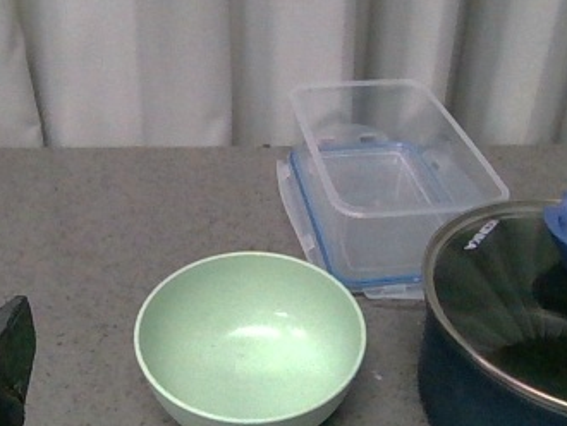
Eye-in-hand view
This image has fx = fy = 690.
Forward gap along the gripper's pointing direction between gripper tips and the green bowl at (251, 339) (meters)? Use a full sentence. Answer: The axial distance from the jaws to the green bowl at (251, 339) is 0.25m.
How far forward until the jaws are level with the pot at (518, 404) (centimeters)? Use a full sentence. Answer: The remaining forward travel before the fingers are even with the pot at (518, 404) is 15cm.
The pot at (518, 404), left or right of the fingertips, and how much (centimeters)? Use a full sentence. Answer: The lateral move that lines the hand up with the pot at (518, 404) is 12cm right.
